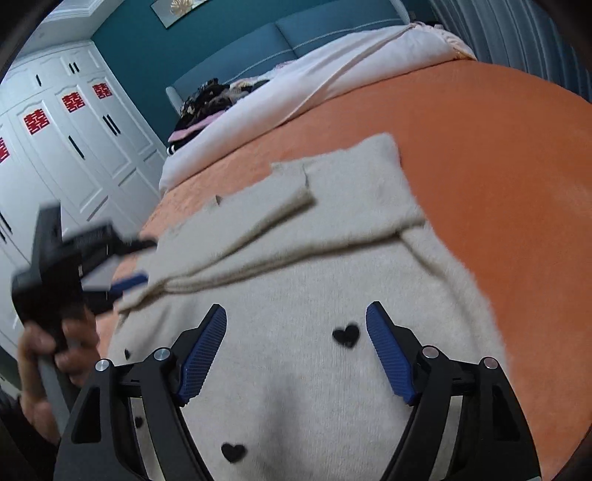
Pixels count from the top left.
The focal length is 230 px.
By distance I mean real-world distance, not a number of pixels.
Judging from the image, how far is the point at <156, 145> from the point at <292, 357>? Reply in plain English. The distance is about 88.0 inches.
So is the small beige knit sweater at <315, 281> further from the camera than 4.4 inches, would you say? yep
how about the point at <424, 207>, is it farther than 20 inches from the camera nope
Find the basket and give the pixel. The camera can't see the basket from here.
Check whether the camera can see a white duvet. yep
